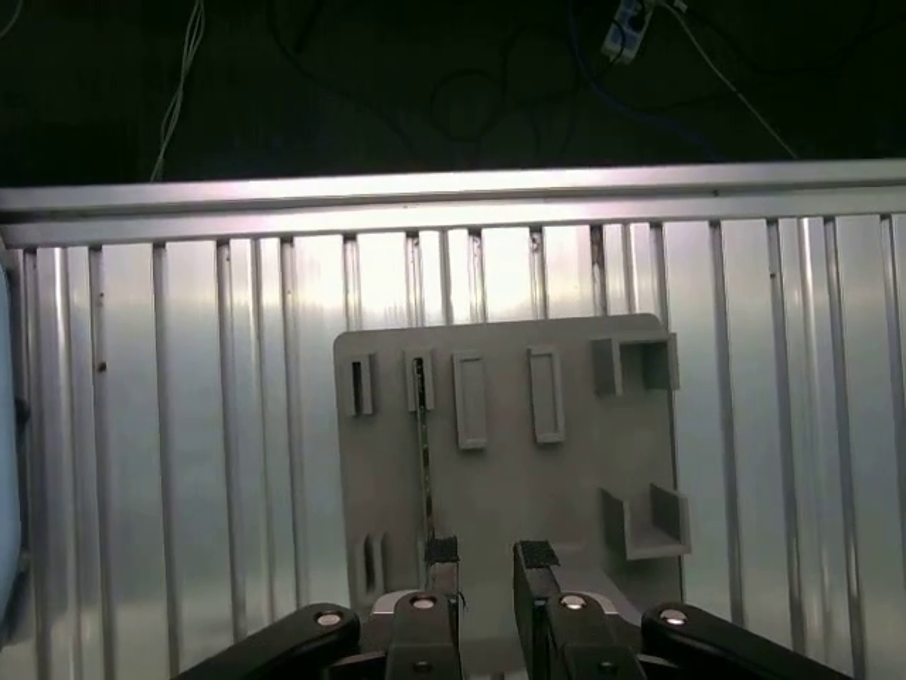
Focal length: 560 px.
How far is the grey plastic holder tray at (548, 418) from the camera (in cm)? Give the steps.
Real size ≈ 20.5 cm
Edges: (346, 507), (674, 487)
Apparent size = √((674 − 346)² + (507 − 487)²) = 329 px
Depth = focal length × real size ÷ apparent size = 560 × 20.5 ÷ 329 = 34.9 cm
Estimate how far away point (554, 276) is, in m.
0.362
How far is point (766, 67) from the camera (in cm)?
122.9
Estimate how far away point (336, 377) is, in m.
0.345
